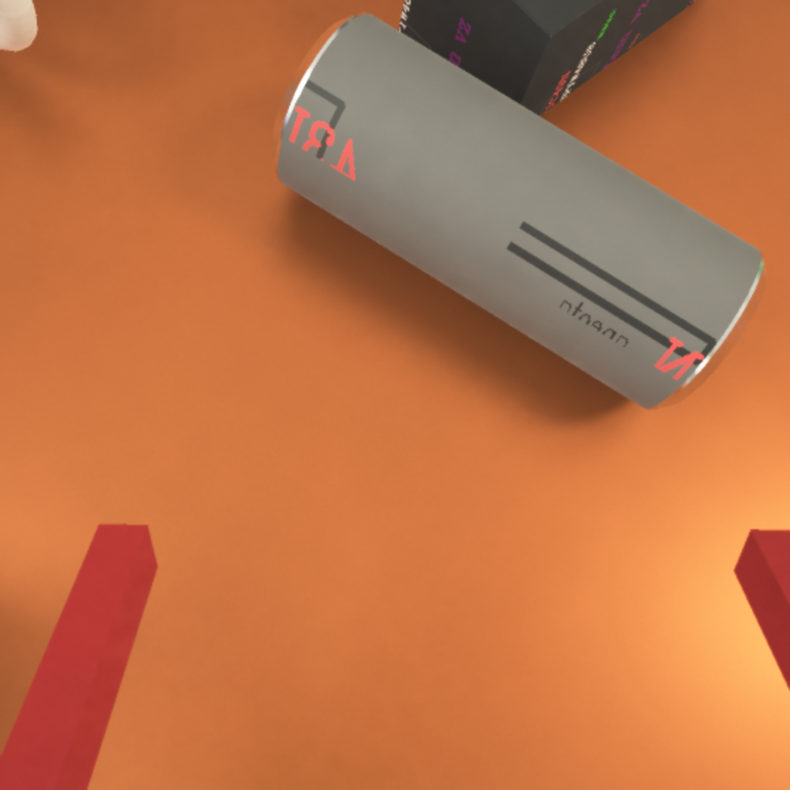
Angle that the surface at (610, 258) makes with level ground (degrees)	28 degrees
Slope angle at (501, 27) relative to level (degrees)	90 degrees
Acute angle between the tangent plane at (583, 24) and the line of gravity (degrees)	0 degrees
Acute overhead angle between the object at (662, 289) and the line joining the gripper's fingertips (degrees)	31 degrees
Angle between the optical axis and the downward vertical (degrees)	20 degrees
